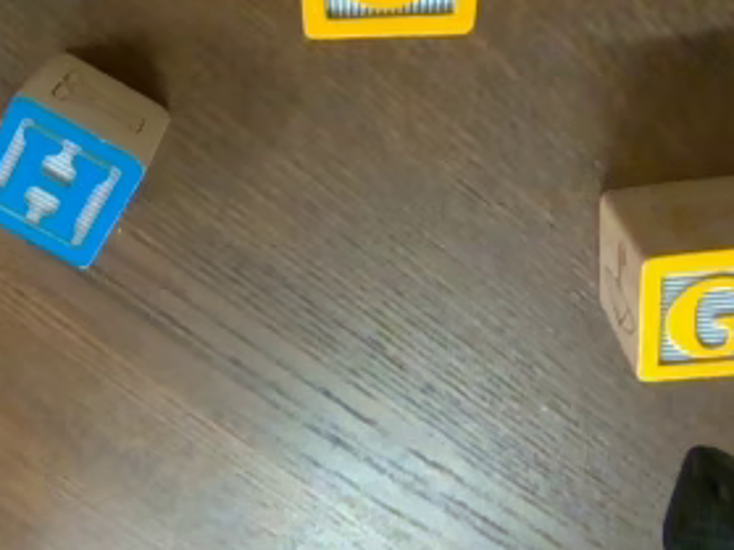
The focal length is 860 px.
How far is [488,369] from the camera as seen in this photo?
230 millimetres

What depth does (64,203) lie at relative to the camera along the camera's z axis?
0.548 ft

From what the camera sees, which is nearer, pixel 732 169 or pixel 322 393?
pixel 732 169

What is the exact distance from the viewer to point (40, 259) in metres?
0.210

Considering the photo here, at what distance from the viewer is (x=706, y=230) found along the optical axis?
0.606 feet

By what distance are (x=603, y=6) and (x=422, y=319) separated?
0.275ft

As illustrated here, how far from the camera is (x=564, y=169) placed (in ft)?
0.661

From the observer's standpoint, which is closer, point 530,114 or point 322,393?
point 530,114

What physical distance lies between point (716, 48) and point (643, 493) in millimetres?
123

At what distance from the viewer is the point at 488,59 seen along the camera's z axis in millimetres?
187

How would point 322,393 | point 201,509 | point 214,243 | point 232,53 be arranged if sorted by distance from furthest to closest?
point 201,509, point 322,393, point 214,243, point 232,53

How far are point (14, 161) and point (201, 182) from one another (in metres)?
0.050

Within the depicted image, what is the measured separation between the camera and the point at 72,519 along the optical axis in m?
0.258

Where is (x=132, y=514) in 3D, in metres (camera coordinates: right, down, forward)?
(-0.071, 0.073, 0.257)

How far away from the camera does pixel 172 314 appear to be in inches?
8.63

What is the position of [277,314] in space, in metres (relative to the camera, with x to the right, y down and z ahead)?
(-0.024, 0.010, 0.220)

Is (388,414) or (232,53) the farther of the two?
(388,414)

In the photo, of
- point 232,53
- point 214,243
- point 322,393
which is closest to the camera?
point 232,53

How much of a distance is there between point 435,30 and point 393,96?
39 millimetres

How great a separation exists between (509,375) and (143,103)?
0.379 feet

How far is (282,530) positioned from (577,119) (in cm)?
14.5

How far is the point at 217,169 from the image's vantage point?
0.652 ft

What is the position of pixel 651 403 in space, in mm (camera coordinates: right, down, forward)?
(70, 32, 237)
